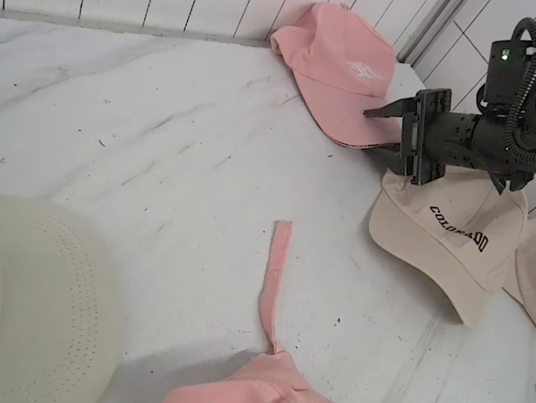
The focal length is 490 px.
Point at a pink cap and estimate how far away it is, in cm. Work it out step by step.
Pixel: (340, 52)
Edge pixels: (307, 6), (388, 143)
Size in pixels = √((388 − 307)² + (143 − 6)²) = 159 px
Real size ≈ 21.6 cm
Depth = focal length × real size ÷ size in pixels = 490 × 21.6 ÷ 159 = 66.6 cm
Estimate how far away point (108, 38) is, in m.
0.531
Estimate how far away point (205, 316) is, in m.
0.403
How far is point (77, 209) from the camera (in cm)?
39.8
